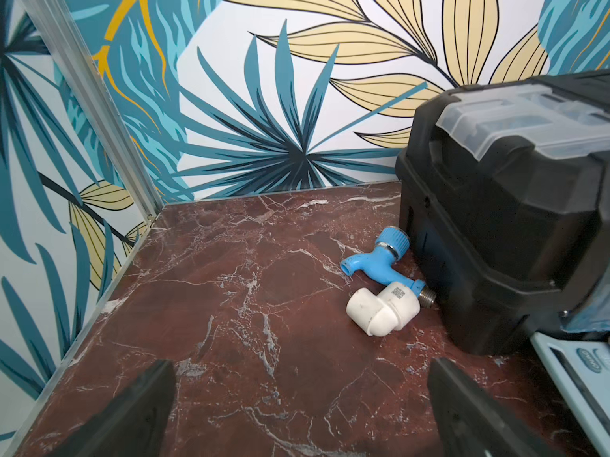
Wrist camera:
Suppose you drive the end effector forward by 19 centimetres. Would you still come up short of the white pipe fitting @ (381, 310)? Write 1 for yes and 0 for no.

0

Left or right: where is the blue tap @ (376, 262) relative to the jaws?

Right

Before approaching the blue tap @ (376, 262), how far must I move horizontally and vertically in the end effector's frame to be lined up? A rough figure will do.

0.09 metres right, then 0.10 metres down

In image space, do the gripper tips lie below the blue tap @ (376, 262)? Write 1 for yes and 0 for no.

1

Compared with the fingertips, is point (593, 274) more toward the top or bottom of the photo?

Top

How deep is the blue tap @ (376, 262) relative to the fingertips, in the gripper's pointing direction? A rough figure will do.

0.20 metres

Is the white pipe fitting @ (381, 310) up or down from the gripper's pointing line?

Down

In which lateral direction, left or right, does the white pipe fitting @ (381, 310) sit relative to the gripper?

Right

